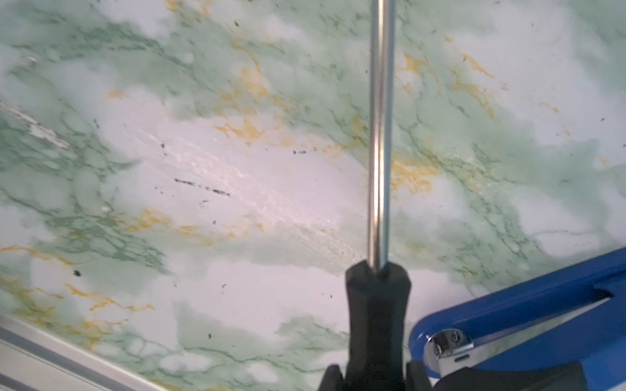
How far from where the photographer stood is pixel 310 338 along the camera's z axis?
7.63 inches

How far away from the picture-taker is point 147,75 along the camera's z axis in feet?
0.541

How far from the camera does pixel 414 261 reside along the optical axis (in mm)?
174

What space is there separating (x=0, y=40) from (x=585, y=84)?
0.866ft

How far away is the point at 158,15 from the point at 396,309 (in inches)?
6.07

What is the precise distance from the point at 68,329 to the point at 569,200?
276mm

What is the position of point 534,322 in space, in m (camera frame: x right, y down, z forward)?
(0.117, 0.063, 0.164)

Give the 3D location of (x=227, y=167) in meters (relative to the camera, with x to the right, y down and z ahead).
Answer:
(-0.040, -0.013, 0.172)

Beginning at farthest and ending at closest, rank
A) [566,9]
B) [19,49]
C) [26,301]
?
[26,301]
[19,49]
[566,9]

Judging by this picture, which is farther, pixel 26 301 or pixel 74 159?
pixel 26 301

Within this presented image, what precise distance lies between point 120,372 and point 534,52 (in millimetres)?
272

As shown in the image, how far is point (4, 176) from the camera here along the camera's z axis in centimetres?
18.7

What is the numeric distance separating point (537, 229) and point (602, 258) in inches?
1.55

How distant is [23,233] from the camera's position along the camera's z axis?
0.195 meters

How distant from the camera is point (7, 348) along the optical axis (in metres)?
0.217

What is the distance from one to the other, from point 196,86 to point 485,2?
0.440 feet

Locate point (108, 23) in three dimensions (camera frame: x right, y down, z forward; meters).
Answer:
(-0.088, -0.071, 0.161)

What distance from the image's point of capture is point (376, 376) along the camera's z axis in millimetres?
76

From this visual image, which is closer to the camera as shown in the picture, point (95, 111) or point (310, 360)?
point (95, 111)

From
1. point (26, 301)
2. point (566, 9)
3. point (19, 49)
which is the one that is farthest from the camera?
point (26, 301)

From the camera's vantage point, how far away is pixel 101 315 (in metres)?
0.204

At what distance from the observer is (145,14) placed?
15.8 cm

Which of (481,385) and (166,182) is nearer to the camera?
(481,385)
